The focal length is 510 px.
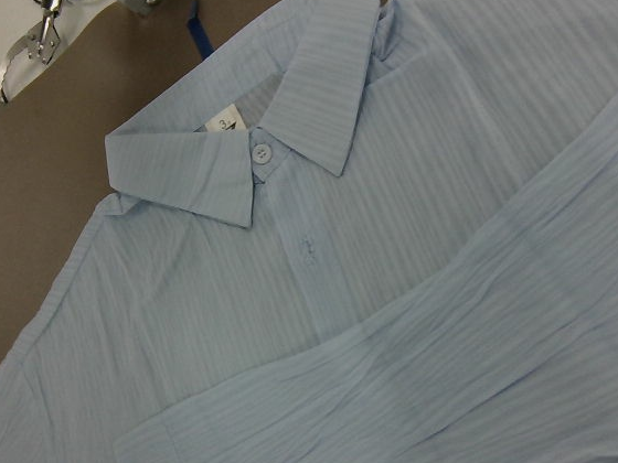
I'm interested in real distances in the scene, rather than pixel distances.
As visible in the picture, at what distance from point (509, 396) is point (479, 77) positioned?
0.161 meters

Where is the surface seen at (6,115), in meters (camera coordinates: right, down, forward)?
(-0.256, -0.098, 0.429)

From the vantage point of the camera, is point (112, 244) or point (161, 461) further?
point (112, 244)

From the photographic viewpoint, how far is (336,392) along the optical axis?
0.921 ft

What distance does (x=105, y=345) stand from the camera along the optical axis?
0.358 meters

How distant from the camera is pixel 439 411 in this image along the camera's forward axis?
0.842 feet

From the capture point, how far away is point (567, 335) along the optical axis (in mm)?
236

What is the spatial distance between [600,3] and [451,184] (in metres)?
0.110

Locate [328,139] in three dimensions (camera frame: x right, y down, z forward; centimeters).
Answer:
(1.1, -5.4, 29.9)

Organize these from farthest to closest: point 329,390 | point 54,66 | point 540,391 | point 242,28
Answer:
point 54,66, point 242,28, point 329,390, point 540,391

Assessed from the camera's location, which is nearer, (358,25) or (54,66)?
(358,25)

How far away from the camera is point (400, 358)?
268mm

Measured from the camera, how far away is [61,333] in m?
0.378

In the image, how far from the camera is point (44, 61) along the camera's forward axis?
0.549m

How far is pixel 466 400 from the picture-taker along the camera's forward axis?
0.252 m

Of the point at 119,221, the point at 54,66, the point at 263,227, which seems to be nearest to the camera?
the point at 263,227

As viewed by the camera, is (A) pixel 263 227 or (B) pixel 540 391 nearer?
(B) pixel 540 391

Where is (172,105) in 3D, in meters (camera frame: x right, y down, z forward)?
(-0.094, -0.087, 0.351)

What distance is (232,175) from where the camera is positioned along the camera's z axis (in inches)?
12.73

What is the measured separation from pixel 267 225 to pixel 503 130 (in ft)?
0.470

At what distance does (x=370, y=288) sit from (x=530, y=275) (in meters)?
0.081

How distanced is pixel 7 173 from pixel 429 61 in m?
0.350

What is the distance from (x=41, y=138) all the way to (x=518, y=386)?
0.385 meters
